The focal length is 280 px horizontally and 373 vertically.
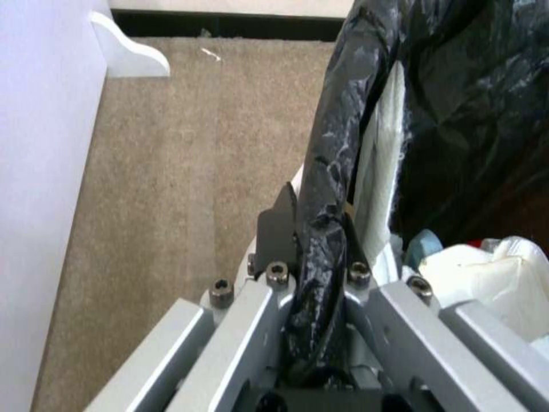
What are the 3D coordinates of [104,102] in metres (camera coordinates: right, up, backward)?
(-0.372, 0.170, -0.611)

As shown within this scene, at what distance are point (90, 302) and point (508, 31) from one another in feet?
1.784

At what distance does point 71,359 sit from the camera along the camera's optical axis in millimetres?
410

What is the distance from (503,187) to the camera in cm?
19.0

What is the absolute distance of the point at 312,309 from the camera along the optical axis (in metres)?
0.095

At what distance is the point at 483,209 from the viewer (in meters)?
0.202

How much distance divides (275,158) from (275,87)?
0.166 metres

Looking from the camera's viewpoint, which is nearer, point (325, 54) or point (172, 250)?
point (172, 250)

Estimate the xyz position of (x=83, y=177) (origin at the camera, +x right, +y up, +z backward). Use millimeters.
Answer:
(-364, 40, -532)

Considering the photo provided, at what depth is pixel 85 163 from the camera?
1.718 feet

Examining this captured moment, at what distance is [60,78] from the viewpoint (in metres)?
0.457

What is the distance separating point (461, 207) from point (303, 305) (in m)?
0.170

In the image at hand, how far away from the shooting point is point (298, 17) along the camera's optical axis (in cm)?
73.4

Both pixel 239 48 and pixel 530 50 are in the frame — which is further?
pixel 239 48

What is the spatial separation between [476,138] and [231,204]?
423 mm

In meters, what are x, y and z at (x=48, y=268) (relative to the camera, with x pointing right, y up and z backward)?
(-0.332, -0.070, -0.410)

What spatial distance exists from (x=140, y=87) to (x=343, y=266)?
0.668 meters

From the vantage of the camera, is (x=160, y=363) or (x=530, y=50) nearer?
(x=160, y=363)

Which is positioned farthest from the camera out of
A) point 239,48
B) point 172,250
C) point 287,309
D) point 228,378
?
point 239,48

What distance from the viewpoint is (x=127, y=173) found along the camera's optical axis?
0.546 metres

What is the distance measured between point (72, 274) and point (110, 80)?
0.351 m

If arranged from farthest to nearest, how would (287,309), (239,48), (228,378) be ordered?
(239,48) → (287,309) → (228,378)

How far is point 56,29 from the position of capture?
45.1cm
